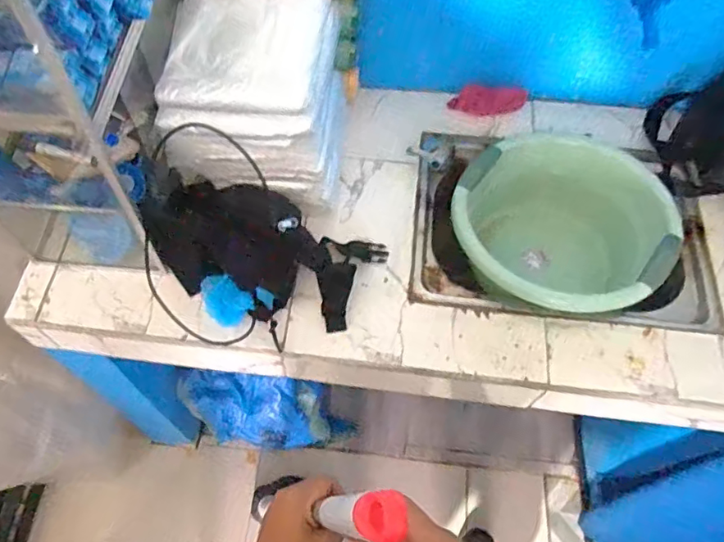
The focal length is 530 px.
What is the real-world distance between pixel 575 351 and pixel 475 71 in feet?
1.917

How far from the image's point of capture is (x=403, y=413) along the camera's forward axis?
1.554 metres

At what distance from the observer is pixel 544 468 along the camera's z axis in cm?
152.0

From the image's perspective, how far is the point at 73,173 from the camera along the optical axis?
2.231 feet

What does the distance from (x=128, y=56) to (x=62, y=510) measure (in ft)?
4.074

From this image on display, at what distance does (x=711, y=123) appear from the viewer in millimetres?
977

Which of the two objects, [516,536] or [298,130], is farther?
[516,536]

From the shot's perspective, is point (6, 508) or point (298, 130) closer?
point (298, 130)

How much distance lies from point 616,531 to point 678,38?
108.3 cm

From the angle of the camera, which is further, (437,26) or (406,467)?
(406,467)

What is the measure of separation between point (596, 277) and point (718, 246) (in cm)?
18.9

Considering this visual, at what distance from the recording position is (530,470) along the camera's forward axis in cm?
152.1

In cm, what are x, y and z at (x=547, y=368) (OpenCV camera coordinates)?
(27.3, 15.0, 82.0)

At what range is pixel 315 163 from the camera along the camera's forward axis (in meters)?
0.827

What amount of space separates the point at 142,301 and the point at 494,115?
2.381ft

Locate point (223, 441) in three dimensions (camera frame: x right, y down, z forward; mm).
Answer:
(-358, 438, 1305)

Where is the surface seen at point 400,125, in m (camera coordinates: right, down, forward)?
(0.066, -0.269, 1.036)

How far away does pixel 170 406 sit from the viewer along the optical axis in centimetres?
123.4

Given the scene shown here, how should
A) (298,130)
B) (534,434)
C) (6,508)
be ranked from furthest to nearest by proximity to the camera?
(534,434)
(6,508)
(298,130)

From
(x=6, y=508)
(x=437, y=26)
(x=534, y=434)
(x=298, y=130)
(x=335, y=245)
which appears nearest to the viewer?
(x=298, y=130)

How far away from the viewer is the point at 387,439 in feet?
5.086

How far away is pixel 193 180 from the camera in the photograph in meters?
0.848

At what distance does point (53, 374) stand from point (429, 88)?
96.5cm
